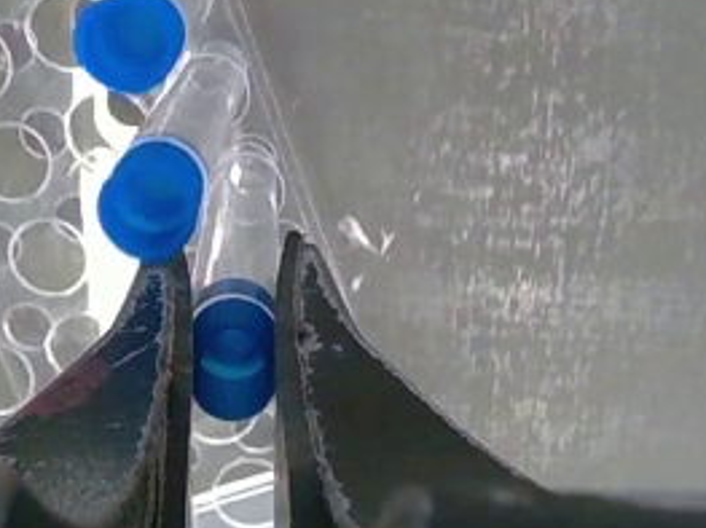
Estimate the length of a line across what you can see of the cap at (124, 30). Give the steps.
Actual size ≈ 1.2 cm
Opposite edges: (97, 3), (167, 73)
Apparent size = √((167 − 97)² + (73 − 3)²) = 99 px
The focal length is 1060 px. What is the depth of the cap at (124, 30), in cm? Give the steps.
Distance = focal length × actual size ÷ apparent size = 1060 × 1.2 ÷ 99 = 12.8 cm
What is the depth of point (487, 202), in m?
0.223
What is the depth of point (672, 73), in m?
0.216
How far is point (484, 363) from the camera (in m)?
0.230
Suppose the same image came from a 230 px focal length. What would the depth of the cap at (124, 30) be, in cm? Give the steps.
Distance = focal length × actual size ÷ apparent size = 230 × 1.2 ÷ 99 = 2.8 cm
